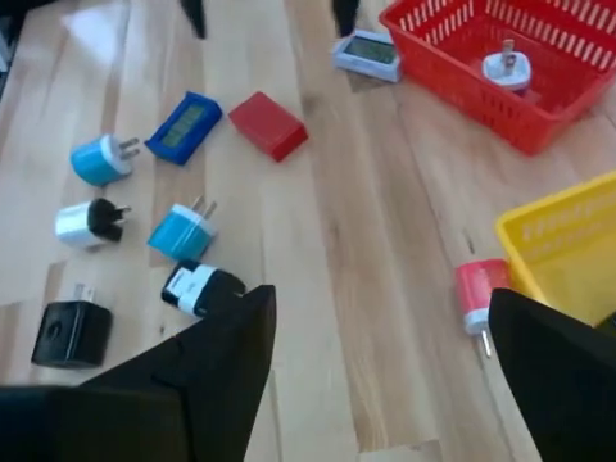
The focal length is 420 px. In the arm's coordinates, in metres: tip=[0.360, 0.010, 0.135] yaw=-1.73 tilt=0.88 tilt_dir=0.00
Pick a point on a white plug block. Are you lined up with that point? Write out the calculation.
White plug block: at (507, 67)
Spot straight below the gripper: (414, 389)
Offset right in the picture ≈ 0.078 m
Offset up in the picture ≈ 0.193 m
Picture right, in the arm's axes = (cos(yaw), sin(yaw)) = (cos(-1.73), sin(-1.73)) = (-0.159, -0.987)
Picture up, in the arm's axes = (-sin(yaw), cos(yaw)) = (0.987, -0.159)
Move = offset right * picture right + offset up * picture up = 0.078 * (-0.159, -0.987) + 0.193 * (0.987, -0.159) = (0.178, -0.108) m
Goal = tip + move = (0.360, 0.010) + (0.178, -0.108) = (0.538, -0.098) m
Distance to move = sqrt(0.178^2 + (-0.108)^2) = 0.208 m
Lined up (within 0.02 m)? 0.208 >= 0.02, so no
